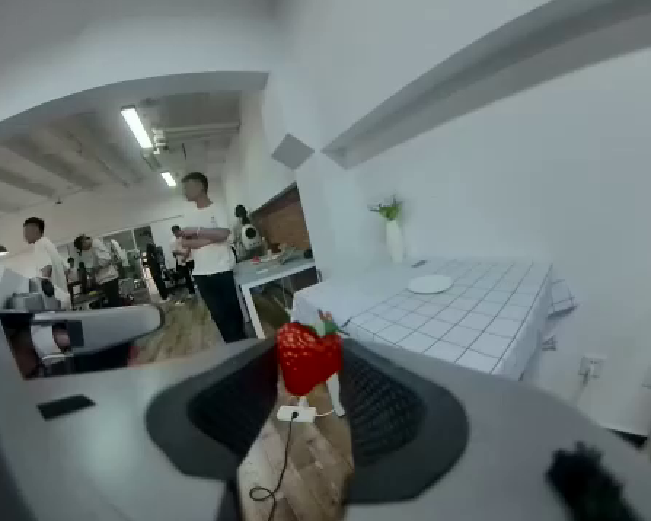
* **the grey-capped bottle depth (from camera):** no grey-capped bottle in view
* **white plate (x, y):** (431, 284)
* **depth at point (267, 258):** 240.6 cm
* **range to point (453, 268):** 82.4 cm
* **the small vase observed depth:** 109.8 cm
